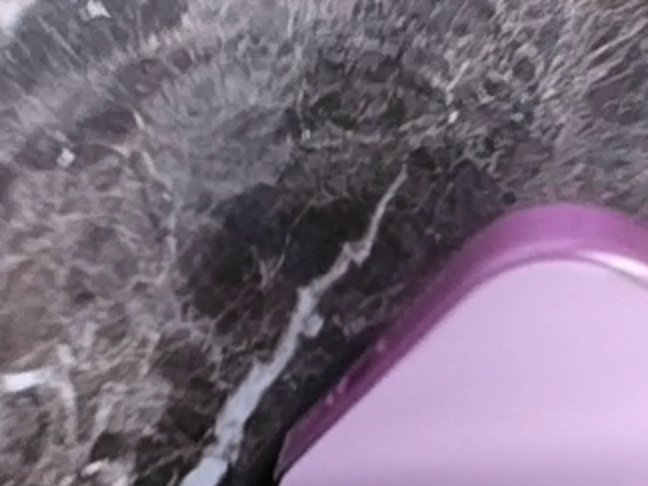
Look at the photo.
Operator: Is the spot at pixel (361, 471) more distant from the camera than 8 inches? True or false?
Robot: False
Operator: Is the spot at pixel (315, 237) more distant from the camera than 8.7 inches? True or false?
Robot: False
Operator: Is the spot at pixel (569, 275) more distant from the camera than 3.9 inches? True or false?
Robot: False
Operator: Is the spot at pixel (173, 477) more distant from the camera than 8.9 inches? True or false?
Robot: False
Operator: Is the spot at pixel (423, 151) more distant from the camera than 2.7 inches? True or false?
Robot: True
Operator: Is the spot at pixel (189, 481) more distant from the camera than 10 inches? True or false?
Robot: False
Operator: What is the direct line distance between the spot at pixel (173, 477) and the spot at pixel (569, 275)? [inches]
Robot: 3.6 inches
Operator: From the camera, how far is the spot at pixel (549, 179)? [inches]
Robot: 5.8 inches
